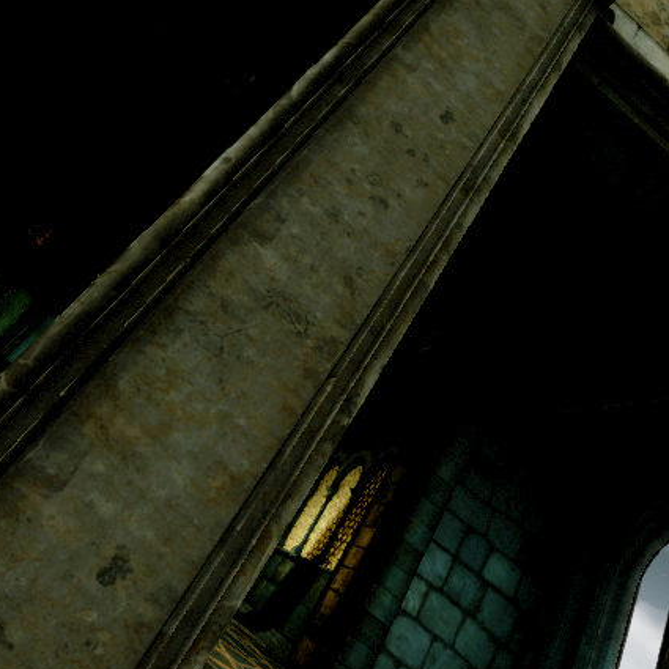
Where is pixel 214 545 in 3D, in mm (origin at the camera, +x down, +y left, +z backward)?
(524, 305, -1263)

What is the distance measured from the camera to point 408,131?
1810 mm

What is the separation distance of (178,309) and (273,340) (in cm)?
27

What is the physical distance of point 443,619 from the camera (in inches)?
237

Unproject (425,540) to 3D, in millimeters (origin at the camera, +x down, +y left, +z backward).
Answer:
(2431, -1046, -6222)

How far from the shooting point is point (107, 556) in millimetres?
1115

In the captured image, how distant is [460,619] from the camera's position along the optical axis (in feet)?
20.1

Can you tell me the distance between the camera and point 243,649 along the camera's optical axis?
4968 mm

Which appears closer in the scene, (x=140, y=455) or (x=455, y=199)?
(x=140, y=455)

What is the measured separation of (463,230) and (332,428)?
988 mm

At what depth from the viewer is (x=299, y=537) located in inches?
375

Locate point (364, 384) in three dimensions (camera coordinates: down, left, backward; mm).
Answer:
(162, -90, -1685)

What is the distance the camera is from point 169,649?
1256 millimetres

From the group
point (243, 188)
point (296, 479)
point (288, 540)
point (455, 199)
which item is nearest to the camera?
point (296, 479)

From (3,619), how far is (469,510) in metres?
6.17

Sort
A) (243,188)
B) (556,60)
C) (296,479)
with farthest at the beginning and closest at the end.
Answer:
(556,60), (243,188), (296,479)

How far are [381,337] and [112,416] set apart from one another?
0.90 meters

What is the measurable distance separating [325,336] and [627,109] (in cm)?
281

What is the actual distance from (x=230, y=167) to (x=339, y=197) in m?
0.39

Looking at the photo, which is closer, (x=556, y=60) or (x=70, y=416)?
(x=70, y=416)

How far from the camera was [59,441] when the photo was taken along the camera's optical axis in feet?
3.69

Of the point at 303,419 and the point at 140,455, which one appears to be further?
the point at 303,419

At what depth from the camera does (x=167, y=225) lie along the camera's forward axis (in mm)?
1529
